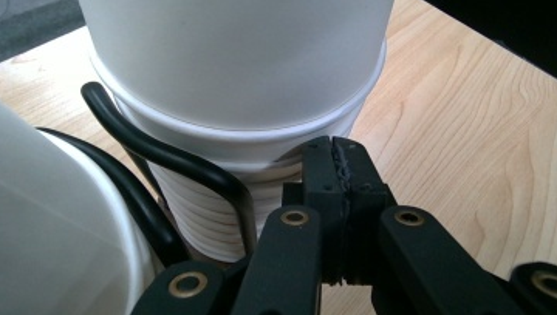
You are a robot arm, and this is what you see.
Operator: Pixel x=522, y=124: less than 60 cm from camera? (yes/no)
Robot: Yes.
Operator: Say the depth of pixel x=511, y=88. [cm] Leave out the unit.
Robot: 30.6
Operator: Does pixel x=461, y=40 lie beyond 70 cm of the camera? (yes/no)
Robot: No.
Operator: What's the camera depth reading for pixel x=347, y=311 (cm)? Leave out the unit.
Robot: 19.6
Operator: Tell which is farther away: pixel x=282, y=224 or pixel x=441, y=201.
Robot: pixel x=441, y=201
Operator: How far away does pixel x=404, y=246 sit from the point where this was shot (cm)? Leave out the unit.
Robot: 6.3
Operator: Please give distance of pixel x=404, y=246 from pixel x=522, y=124. [cm] Leave out the unit.
Robot: 29.5
